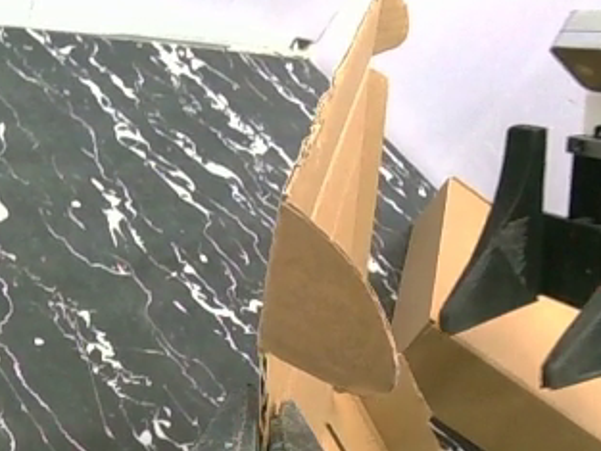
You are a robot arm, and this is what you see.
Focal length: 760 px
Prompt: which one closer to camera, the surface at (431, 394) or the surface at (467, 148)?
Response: surface at (431, 394)

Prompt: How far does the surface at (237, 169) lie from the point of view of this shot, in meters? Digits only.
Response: 0.631

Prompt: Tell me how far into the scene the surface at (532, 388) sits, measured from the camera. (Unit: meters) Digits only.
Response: 0.496

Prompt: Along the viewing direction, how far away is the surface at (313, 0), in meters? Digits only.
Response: 0.933

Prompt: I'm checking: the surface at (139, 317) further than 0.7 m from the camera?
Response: no

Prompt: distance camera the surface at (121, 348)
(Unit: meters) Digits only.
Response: 0.405

